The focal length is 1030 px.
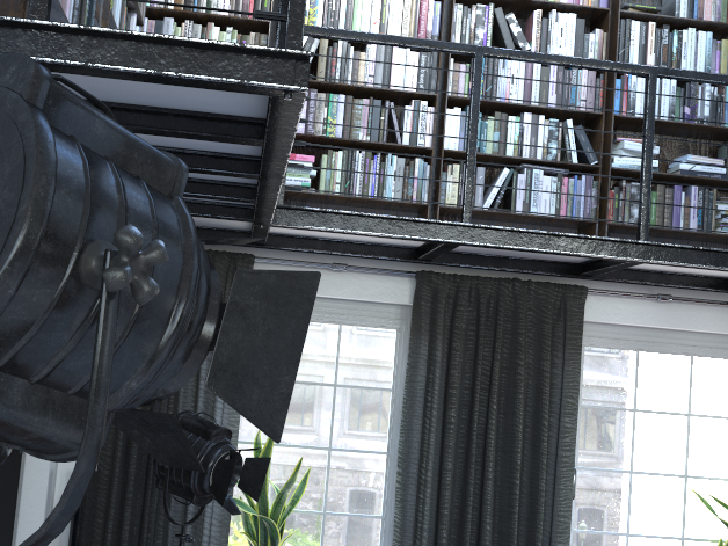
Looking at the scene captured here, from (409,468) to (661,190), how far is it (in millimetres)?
1989

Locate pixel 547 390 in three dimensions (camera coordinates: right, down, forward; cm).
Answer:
(97, 62, 545)

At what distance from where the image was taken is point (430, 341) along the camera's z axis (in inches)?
214

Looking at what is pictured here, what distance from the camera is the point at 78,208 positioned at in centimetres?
96

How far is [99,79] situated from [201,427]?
2264mm

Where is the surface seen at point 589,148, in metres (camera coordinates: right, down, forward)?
(1.19, -0.66, 5.46)

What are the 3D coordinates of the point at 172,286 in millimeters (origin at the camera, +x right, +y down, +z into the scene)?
(-198, 14, 1057)

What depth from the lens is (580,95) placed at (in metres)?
5.49

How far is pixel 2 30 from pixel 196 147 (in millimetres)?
1160

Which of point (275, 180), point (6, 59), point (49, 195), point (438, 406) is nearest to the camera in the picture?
point (49, 195)

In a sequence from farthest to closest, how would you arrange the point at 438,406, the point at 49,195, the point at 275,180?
the point at 438,406, the point at 275,180, the point at 49,195

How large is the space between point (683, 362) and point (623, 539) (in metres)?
1.05

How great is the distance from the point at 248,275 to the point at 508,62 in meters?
4.50

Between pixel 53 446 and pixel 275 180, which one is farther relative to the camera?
pixel 275 180

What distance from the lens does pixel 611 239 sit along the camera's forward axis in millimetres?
4708

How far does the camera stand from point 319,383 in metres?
5.56

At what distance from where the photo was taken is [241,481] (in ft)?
15.3

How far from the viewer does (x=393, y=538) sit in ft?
17.7

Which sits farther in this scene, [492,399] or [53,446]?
[492,399]

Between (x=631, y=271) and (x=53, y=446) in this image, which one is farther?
(x=631, y=271)

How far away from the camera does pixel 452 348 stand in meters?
5.42

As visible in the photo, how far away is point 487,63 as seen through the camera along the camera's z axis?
17.8 feet

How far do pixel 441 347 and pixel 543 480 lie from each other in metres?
0.87
